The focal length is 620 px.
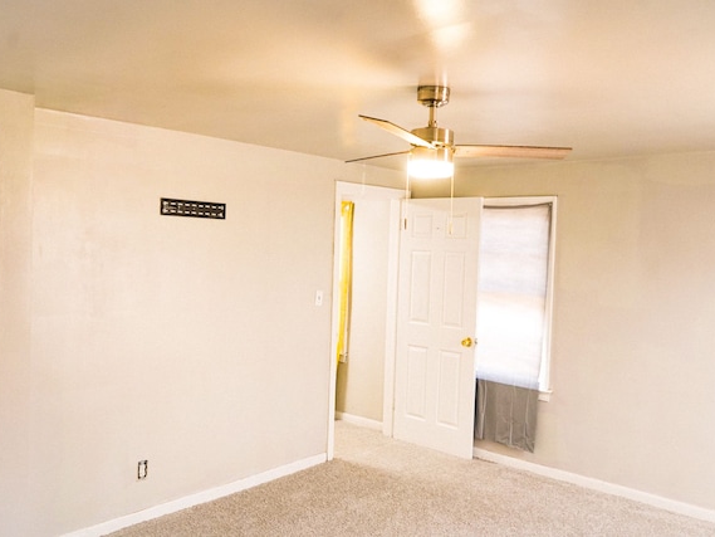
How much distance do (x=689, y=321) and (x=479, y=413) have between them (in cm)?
174

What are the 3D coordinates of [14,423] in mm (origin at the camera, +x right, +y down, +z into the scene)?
(-1634, 736, 2975)

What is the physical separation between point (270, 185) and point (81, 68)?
6.36 ft

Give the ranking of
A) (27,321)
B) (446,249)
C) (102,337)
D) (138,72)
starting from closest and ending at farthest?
(138,72) → (27,321) → (102,337) → (446,249)

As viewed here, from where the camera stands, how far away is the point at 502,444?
4885 millimetres

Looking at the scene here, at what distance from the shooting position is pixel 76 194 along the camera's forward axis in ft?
11.1

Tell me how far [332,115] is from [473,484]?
9.24ft

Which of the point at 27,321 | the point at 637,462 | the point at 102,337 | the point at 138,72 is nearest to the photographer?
the point at 138,72

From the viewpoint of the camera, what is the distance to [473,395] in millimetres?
4897

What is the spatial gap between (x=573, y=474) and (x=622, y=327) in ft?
3.80

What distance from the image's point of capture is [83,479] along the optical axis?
3485mm

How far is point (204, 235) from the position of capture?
156 inches

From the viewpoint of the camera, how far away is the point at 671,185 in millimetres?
4058

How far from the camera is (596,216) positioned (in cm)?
442

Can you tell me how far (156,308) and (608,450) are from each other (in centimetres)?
323

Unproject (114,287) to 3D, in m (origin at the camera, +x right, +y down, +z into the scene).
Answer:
(-1.39, 0.11, 3.57)

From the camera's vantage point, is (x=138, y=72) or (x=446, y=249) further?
(x=446, y=249)

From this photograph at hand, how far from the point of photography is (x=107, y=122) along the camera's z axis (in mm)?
3499

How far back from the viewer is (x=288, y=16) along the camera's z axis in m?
1.83

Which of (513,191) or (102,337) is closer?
(102,337)

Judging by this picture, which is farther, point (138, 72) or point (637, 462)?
point (637, 462)

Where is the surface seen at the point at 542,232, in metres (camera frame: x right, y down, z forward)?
(1.40, -0.28, 4.66)

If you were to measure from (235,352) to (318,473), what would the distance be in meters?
1.17
